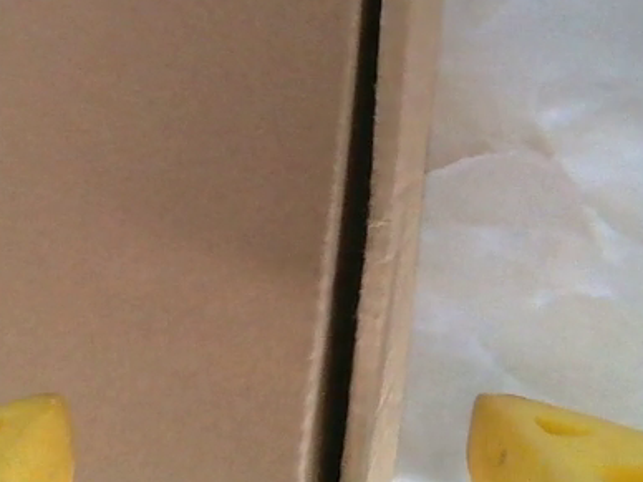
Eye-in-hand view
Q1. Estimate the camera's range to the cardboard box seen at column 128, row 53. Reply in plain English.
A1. It's 132 mm away.

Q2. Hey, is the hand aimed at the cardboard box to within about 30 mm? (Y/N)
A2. N

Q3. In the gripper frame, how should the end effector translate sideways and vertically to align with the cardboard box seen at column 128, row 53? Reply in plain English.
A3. Move 28 mm left and 38 mm up.

